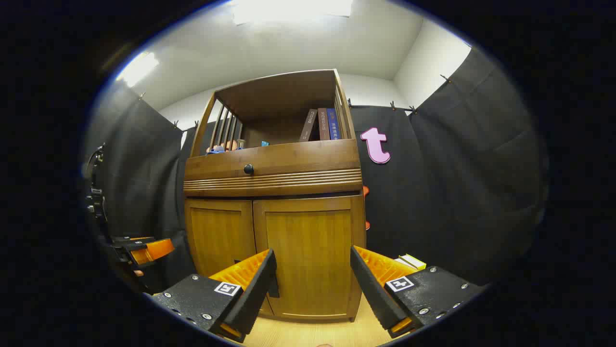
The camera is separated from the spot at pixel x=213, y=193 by 39.4cm.
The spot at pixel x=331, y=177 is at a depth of 38.3cm.
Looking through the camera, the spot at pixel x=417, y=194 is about 89.7cm away.
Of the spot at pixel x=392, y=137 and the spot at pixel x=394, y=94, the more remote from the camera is the spot at pixel x=394, y=94.
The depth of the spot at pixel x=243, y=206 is 39.6cm.
